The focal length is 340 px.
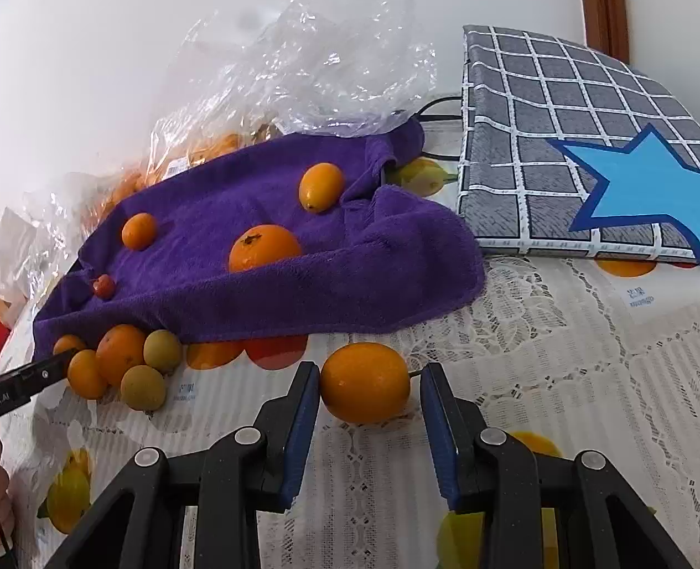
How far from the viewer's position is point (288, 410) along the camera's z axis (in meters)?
0.090

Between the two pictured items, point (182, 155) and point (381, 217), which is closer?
point (381, 217)

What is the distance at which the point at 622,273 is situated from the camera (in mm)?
137

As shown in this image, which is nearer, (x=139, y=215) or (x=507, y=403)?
(x=507, y=403)

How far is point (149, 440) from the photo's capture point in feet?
0.489

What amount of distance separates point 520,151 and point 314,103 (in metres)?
0.209

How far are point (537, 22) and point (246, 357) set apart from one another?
56.7 cm

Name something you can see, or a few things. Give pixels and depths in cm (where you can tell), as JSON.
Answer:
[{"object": "towel", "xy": [252, 217]}, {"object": "lace tablecloth", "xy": [640, 406]}, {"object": "blue star", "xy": [612, 157], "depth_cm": 17.6}]

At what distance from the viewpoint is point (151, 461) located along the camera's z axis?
0.065 meters

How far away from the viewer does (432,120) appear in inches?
12.64

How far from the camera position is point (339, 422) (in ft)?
0.439

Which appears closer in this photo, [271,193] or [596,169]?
[596,169]

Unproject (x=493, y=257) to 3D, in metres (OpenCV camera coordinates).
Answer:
(0.077, -0.015, 0.172)

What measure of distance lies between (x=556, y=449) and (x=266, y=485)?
102mm

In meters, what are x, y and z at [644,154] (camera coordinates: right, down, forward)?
(0.214, -0.097, 0.166)

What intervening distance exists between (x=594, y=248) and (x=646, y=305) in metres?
0.041

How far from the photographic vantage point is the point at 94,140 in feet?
1.496

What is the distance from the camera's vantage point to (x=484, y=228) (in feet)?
0.538
